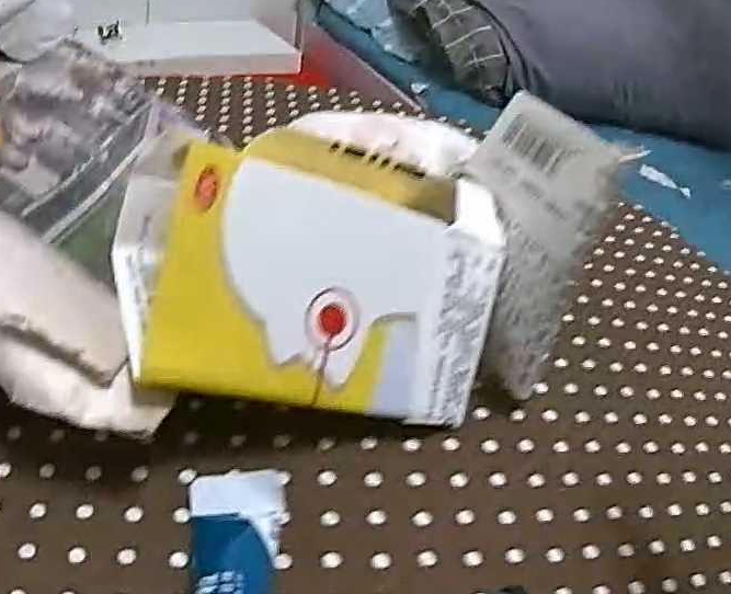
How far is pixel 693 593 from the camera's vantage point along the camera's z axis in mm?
161

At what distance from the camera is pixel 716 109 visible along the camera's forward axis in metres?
1.381

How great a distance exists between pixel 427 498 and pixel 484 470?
0.068ft

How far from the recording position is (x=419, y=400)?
175 mm

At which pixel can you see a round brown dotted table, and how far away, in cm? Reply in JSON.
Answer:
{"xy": [600, 516], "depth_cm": 17.6}

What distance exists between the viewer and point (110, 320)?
5.80 inches

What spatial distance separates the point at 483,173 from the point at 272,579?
0.127 metres

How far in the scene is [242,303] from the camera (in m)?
0.144

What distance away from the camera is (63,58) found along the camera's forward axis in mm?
209

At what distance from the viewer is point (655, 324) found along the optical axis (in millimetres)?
258

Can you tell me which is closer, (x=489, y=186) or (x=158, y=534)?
(x=158, y=534)

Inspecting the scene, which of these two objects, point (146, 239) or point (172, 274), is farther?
point (146, 239)

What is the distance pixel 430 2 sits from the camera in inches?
48.95

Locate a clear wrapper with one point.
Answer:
[41, 144]

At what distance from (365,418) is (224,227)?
7.2 cm

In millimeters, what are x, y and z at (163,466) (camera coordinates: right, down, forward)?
(-50, 42, 159)

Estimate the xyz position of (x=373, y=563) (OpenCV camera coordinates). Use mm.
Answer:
(3, 62, 150)

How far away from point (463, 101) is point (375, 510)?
1.110 m

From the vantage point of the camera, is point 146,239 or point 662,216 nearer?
point 146,239
